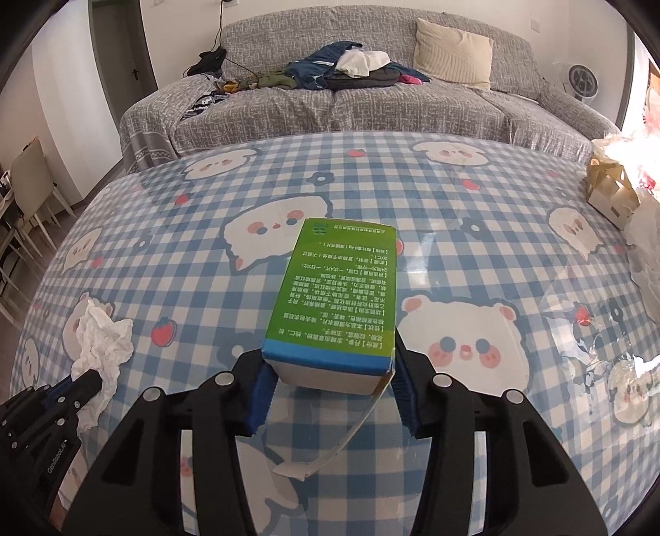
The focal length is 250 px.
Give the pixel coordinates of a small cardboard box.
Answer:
(611, 194)

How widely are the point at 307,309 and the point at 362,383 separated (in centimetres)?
3.5

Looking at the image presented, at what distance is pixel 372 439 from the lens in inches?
4.39

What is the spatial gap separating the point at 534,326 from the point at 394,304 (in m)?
0.132

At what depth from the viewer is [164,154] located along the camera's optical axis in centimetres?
77.0

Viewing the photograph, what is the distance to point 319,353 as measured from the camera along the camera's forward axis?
84 millimetres

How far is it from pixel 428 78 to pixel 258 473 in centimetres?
133.1

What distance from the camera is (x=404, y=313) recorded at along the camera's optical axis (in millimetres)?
158

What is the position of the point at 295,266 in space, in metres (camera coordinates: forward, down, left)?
(0.108, -0.001, 0.017)

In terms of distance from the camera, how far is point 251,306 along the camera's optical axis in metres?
0.168

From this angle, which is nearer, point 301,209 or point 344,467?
point 344,467

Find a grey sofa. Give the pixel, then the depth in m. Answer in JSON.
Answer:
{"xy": [371, 107], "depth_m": 0.694}

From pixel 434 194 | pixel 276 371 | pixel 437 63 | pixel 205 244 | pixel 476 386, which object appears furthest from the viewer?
pixel 437 63

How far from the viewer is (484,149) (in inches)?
12.22

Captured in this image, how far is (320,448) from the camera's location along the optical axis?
0.110 metres

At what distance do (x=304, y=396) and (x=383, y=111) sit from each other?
833mm

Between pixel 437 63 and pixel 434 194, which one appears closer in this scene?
pixel 434 194

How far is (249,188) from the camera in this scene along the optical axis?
26.1 centimetres

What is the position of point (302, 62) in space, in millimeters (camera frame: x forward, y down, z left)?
(806, -867, 143)
